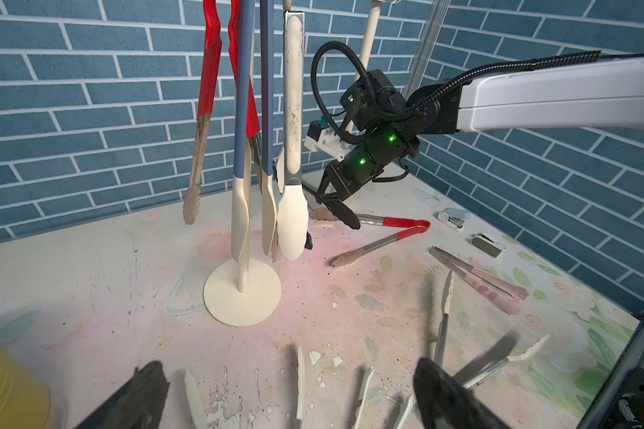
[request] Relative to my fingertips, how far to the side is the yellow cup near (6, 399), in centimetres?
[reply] 25.7 left
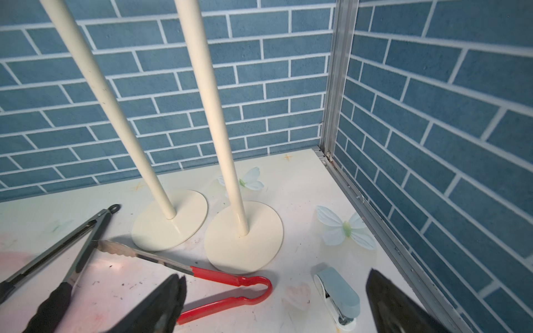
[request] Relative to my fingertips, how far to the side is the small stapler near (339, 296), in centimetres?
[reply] 8.1 right
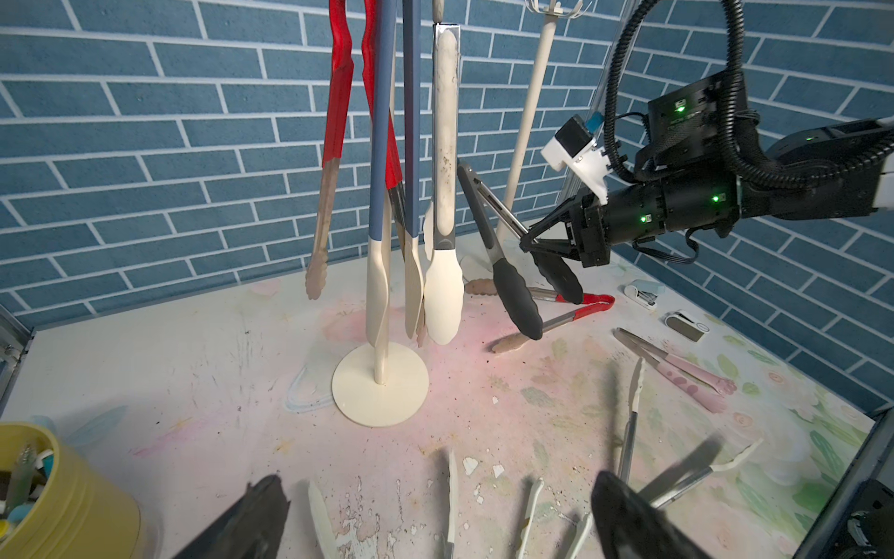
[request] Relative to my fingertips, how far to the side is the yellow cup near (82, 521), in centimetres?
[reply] 25.7 left
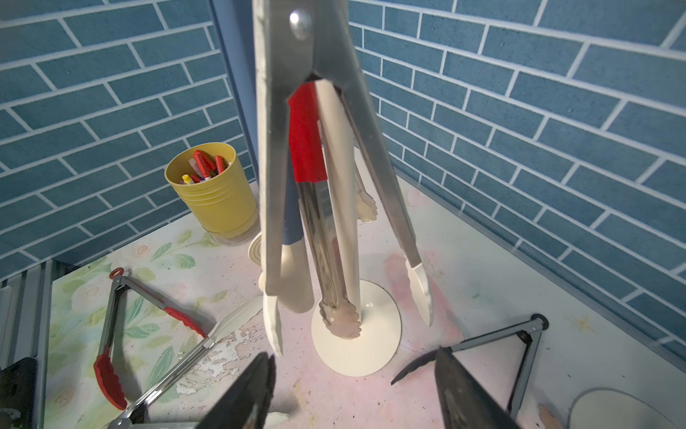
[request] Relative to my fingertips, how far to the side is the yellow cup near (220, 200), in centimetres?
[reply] 22.0 left
